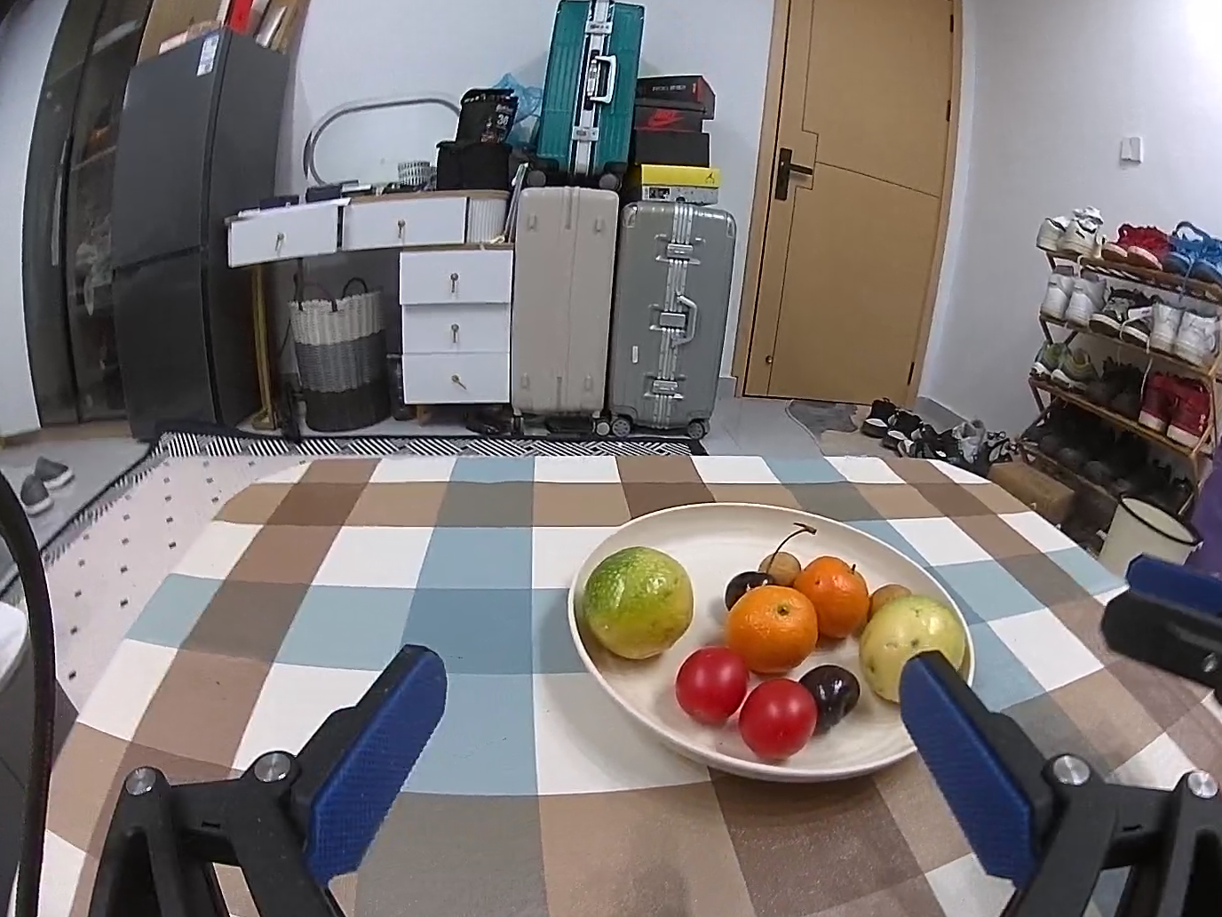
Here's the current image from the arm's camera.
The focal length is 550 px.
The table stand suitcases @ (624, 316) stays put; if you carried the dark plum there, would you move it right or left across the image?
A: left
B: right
A

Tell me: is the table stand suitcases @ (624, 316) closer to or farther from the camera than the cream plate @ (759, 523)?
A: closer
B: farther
B

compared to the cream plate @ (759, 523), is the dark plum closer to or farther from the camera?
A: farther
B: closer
B

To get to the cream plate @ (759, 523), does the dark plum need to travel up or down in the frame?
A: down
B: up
B

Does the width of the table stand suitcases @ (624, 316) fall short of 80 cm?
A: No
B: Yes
B

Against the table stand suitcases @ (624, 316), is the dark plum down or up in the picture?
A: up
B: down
B

